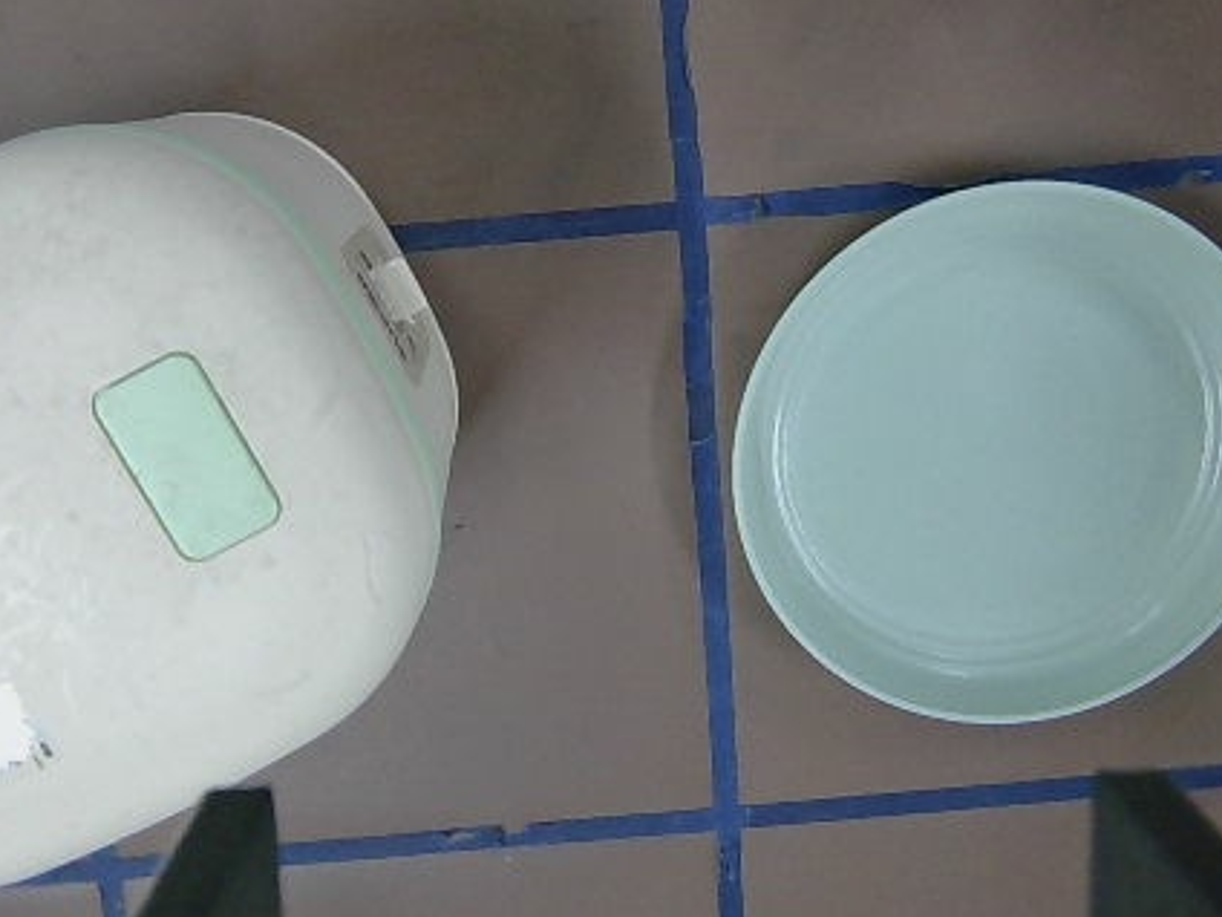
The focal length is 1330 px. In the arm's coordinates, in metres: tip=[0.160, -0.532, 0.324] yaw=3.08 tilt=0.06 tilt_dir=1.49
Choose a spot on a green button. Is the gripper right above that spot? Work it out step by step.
Green button: at (162, 416)
Spot straight below the gripper: (613, 340)
Error right in the image ~ -0.105 m
Error up in the image ~ 0.018 m, ignoring height (the point only appears below the landing spot because of the viewpoint)
Image right, in the arm's axes = (cos(yaw), sin(yaw)) = (cos(3.08), sin(3.08)) = (-0.998, 0.062)
Image up, in the arm's axes = (-sin(yaw), cos(yaw)) = (-0.062, -0.998)
Move = error right * image right + error up * image up = -0.105 * (-0.998, 0.062) + 0.018 * (-0.062, -0.998) = (0.104, -0.024) m
Goal = tip + move = (0.160, -0.532) + (0.104, -0.024) = (0.264, -0.556) m
Length of the move = sqrt(0.104**2 + (-0.024)**2) = 0.107 m
Lined up (within 0.02 m)? 0.107 >= 0.02, so no
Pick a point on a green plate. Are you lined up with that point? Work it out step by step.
Green plate: at (1021, 425)
Spot straight below the gripper: (613, 340)
Error right in the image ~ 0.150 m
Error up in the image ~ -0.034 m
Image right, in the arm's axes = (cos(yaw), sin(yaw)) = (cos(3.08), sin(3.08)) = (-0.998, 0.062)
Image up, in the arm's axes = (-sin(yaw), cos(yaw)) = (-0.062, -0.998)
Move = error right * image right + error up * image up = 0.150 * (-0.998, 0.062) + (-0.034) * (-0.062, -0.998) = (-0.148, 0.043) m
Goal = tip + move = (0.160, -0.532) + (-0.148, 0.043) = (0.012, -0.489) m
Length of the move = sqrt((-0.148)**2 + 0.043**2) = 0.154 m
Lined up (within 0.02 m)? 0.154 >= 0.02, so no
